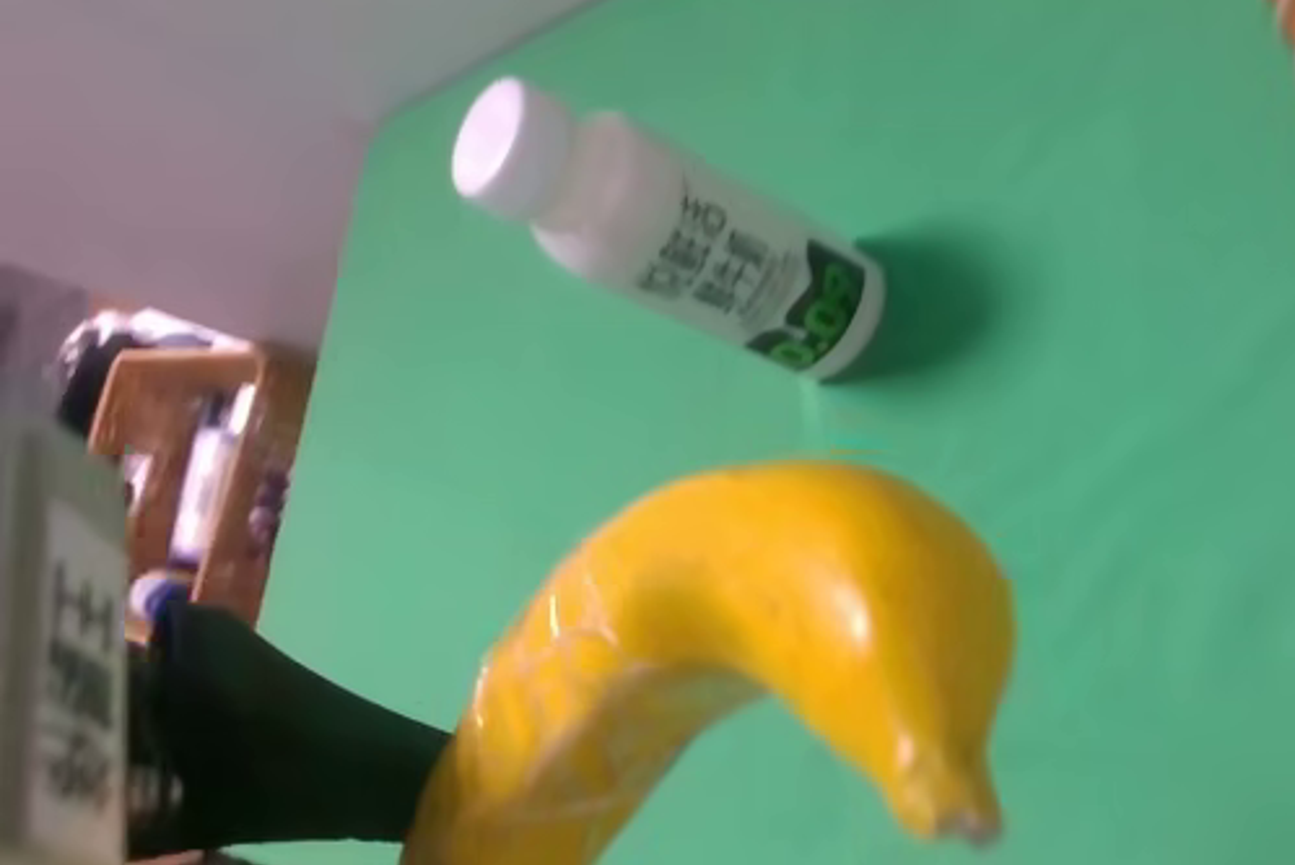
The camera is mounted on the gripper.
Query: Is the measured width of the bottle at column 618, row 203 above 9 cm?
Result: No
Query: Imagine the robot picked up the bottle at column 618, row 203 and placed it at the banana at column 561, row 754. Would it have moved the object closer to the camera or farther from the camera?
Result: Closer
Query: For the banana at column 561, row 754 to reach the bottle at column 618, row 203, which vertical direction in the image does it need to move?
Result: Up
